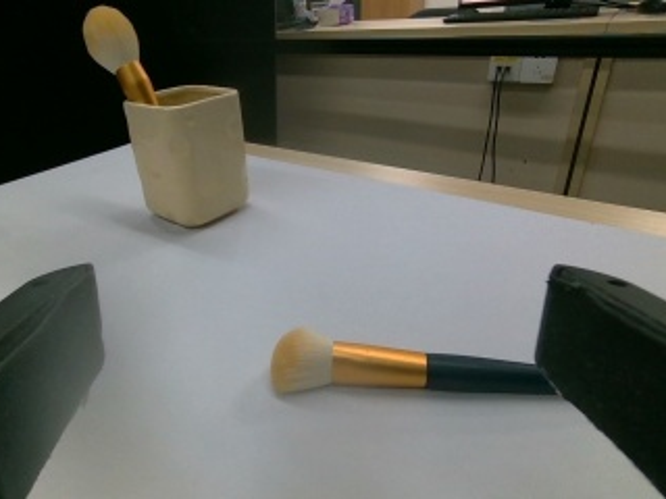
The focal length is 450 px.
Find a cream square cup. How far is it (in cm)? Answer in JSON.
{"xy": [186, 132], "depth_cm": 35.8}
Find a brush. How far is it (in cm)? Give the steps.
Location: (317, 362)
Endpoints: (273, 360), (519, 362)
Size in pixels = sqrt((519 - 273)^2 + (362 - 360)^2) = 246 px
True size ≈ 11.9 cm
Distance = focal length * true size / size in pixels = 450 * 11.9 / 246 = 21.8 cm
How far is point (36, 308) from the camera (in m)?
0.07
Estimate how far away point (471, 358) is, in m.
0.22
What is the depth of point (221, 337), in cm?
26.9
